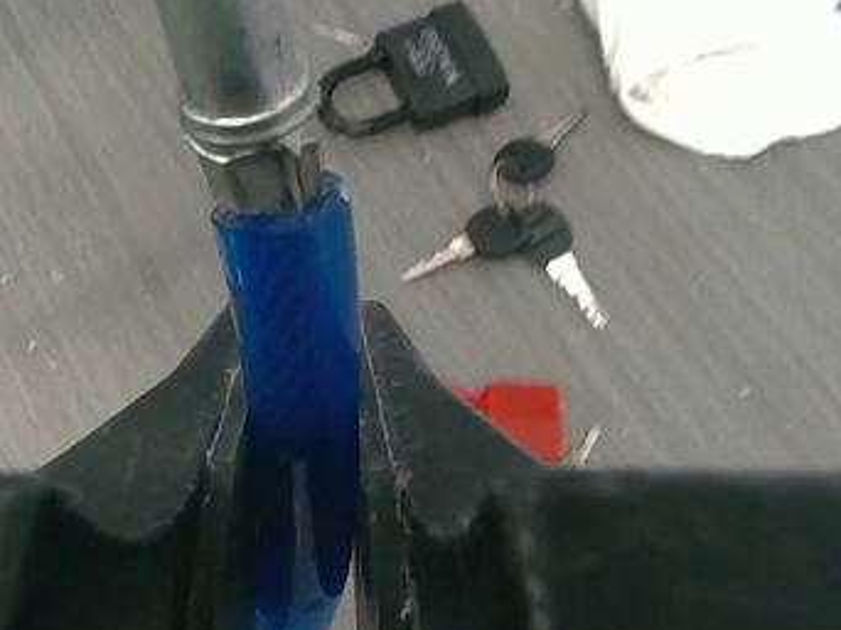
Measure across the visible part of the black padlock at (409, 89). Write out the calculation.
True span ≈ 5.4 cm
Edges: (383, 31), (428, 129)
Span in the image = √((428 - 383)² + (129 - 31)²) = 108 px
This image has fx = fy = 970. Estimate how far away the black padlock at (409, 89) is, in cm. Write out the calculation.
Depth = focal length × true span / span in the image = 970 × 5.4 / 108 = 48.5 cm
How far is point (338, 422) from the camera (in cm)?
10.2
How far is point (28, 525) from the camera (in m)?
0.04
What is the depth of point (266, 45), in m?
0.08
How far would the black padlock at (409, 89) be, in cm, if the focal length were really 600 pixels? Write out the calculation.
Depth = focal length × true span / span in the image = 600 × 5.4 / 108 = 30.0 cm
